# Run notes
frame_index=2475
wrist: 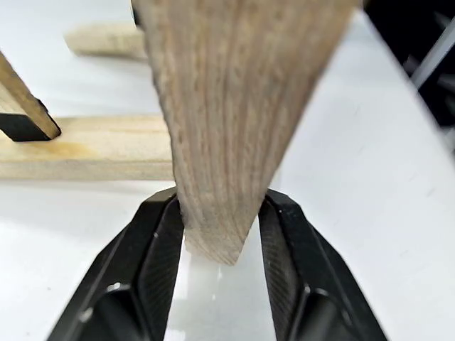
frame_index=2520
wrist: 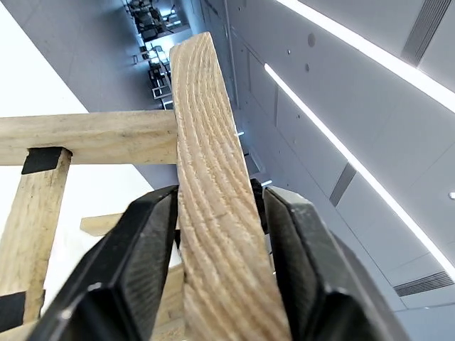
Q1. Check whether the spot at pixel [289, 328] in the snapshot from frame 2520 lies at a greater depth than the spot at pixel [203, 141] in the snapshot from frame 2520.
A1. Nope

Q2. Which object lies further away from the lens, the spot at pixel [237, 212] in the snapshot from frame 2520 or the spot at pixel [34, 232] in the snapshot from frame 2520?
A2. The spot at pixel [34, 232] in the snapshot from frame 2520

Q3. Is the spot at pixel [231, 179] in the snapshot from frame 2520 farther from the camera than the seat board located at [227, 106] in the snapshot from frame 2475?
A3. Yep

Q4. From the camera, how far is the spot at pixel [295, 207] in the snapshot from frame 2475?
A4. 7.0 centimetres

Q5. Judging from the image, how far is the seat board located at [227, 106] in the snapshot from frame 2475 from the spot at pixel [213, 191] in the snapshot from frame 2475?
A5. 2.8 centimetres

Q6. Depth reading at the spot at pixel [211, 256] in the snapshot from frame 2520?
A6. 7.2 centimetres

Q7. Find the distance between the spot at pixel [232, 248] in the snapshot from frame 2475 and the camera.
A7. 10.5 centimetres

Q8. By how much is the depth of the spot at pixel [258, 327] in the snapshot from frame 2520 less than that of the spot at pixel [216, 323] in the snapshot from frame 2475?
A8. 4.9 centimetres

